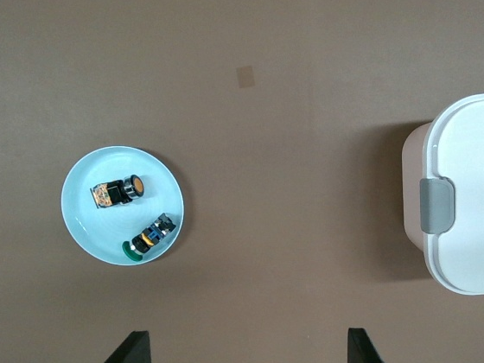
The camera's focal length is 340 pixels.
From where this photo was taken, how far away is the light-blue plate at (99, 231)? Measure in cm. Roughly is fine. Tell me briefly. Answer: In this image, the depth of the light-blue plate at (99, 231) is roughly 53 centimeters.
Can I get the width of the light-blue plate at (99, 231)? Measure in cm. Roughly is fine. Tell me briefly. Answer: The width of the light-blue plate at (99, 231) is 19 centimeters.
